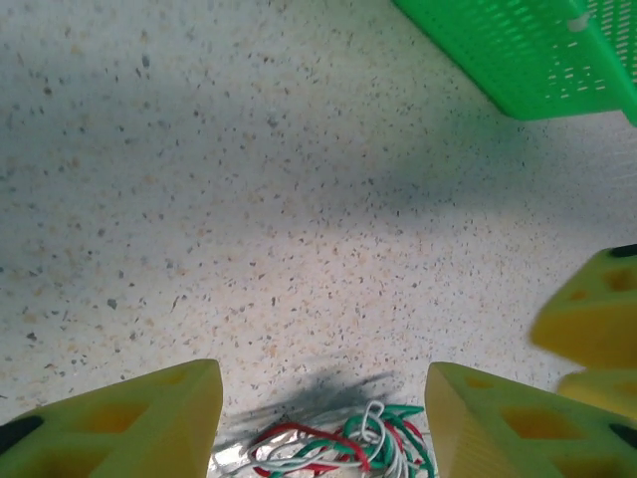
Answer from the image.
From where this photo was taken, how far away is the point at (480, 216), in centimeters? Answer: 30.2 centimeters
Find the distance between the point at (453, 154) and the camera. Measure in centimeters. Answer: 28.9 centimeters
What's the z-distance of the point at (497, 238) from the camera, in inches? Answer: 12.3 inches
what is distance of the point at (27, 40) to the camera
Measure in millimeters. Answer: 145 millimeters
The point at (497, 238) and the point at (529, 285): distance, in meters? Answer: 0.060 meters
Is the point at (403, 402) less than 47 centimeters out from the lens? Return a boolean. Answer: true
